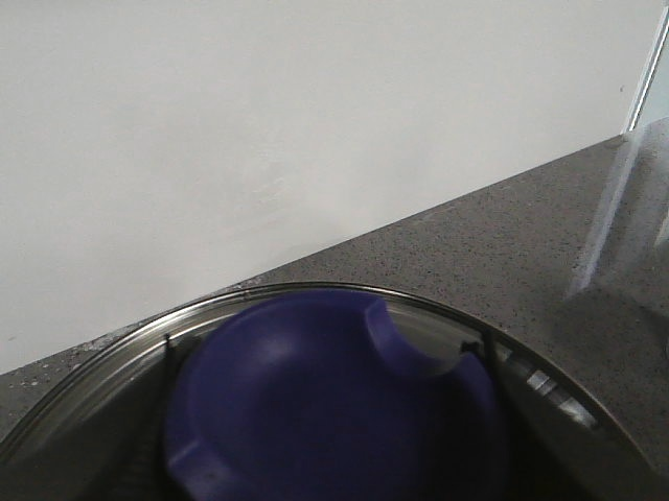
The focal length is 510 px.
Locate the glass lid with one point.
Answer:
(93, 371)

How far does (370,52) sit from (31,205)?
0.825 feet

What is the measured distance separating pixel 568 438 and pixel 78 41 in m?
0.294

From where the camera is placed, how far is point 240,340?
0.106 m

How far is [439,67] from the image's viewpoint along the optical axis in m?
0.439

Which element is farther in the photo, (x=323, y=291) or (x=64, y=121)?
(x=64, y=121)

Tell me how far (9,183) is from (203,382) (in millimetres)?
255

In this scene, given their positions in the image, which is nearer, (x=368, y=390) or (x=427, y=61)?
(x=368, y=390)

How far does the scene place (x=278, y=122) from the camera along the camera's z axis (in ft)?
1.225

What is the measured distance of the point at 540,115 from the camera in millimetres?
561

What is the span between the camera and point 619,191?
1.824 ft

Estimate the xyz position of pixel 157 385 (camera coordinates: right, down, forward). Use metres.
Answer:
(-0.032, 0.028, 0.094)

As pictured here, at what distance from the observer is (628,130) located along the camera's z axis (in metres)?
0.684

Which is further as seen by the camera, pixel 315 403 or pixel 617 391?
pixel 617 391

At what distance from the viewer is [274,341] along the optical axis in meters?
0.109

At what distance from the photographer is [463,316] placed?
180 mm

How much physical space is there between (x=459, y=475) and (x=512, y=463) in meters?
0.012

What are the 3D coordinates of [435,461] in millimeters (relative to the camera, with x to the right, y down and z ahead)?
(18, 42, 94)
